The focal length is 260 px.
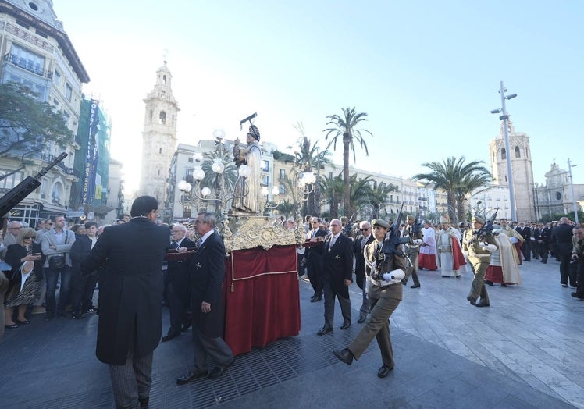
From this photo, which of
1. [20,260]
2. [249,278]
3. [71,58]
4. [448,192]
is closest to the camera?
[249,278]

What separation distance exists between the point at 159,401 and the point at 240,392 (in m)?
0.87

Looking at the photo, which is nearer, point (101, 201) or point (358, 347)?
point (358, 347)

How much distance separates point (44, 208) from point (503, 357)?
3258 centimetres

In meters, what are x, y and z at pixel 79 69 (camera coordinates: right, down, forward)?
(-25.17, -16.02, 31.17)

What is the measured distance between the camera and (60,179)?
27.6m

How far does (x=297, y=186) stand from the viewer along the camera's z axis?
25.2 feet

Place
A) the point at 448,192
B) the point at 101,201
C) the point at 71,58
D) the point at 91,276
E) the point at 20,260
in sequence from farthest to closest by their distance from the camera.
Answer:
the point at 101,201 > the point at 71,58 > the point at 448,192 > the point at 91,276 > the point at 20,260

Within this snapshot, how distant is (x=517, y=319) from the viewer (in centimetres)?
542

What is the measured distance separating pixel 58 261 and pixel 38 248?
464 mm

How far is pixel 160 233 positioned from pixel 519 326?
6483 millimetres

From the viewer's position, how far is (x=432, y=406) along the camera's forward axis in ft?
9.09

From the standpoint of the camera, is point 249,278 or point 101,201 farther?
point 101,201

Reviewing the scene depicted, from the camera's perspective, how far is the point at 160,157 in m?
50.7

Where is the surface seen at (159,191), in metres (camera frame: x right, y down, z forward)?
(-24.69, -2.40, 49.16)

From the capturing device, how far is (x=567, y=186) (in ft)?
206

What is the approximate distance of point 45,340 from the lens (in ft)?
14.8

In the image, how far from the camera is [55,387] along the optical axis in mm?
3158

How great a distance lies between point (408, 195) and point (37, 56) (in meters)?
71.9

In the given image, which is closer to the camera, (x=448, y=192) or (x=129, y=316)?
(x=129, y=316)

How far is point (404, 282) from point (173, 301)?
3.91 metres

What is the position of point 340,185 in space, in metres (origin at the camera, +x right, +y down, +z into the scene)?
(4.56, -1.82, 25.02)

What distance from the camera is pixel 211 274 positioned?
338 centimetres
